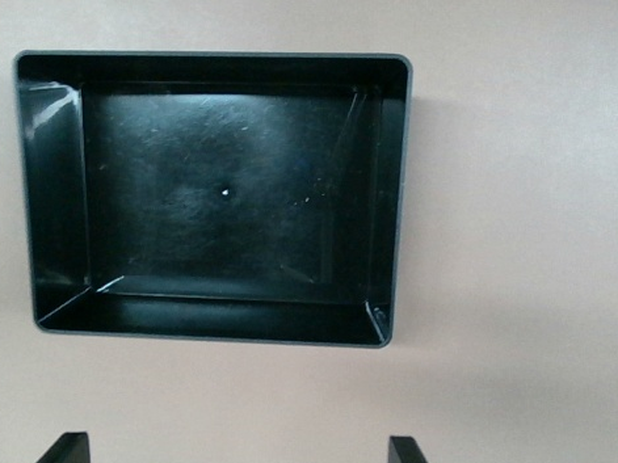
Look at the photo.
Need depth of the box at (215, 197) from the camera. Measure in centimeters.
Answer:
52.1
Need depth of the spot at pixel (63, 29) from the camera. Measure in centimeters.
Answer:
50.1
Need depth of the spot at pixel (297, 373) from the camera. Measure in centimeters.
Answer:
54.5
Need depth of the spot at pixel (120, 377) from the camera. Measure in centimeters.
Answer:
54.9
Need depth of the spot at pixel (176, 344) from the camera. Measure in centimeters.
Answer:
54.3
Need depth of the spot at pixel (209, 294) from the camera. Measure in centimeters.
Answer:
53.5
